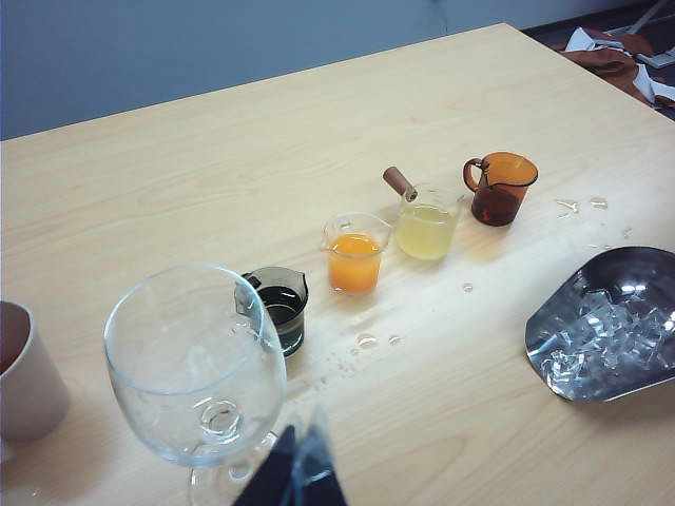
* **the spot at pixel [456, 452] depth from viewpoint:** 15 inches.
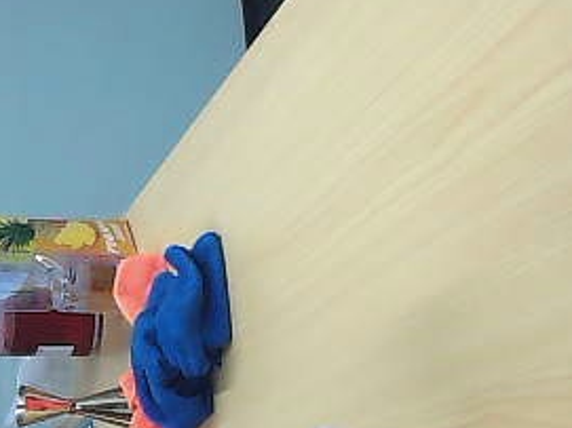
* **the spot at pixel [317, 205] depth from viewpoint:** 27 inches.
